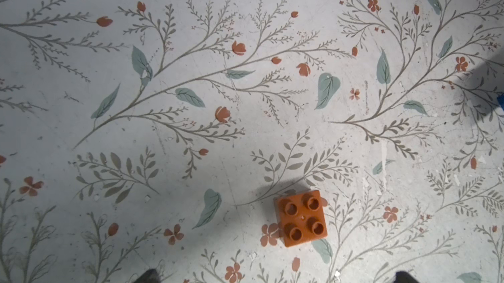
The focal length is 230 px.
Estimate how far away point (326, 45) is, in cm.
19.8
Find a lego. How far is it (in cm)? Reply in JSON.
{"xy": [299, 209], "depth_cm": 15.7}
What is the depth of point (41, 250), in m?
0.141
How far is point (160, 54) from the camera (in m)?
0.169
